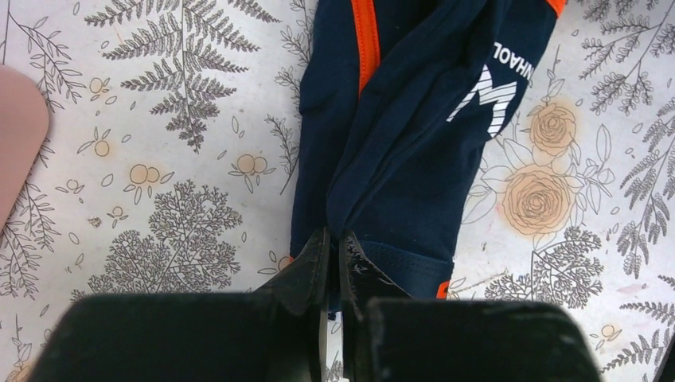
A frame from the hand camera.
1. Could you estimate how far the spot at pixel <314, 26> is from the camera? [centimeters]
Approximately 17.1 centimeters.
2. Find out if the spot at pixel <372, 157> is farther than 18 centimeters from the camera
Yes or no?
No.
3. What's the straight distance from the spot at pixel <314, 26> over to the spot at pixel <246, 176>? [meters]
It's about 0.086 meters.
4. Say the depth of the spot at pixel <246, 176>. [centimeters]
I'd say 18.9 centimeters.
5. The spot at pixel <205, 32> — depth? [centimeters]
Around 18.2 centimeters.
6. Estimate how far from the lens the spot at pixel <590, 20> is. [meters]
0.185 meters, roughly.
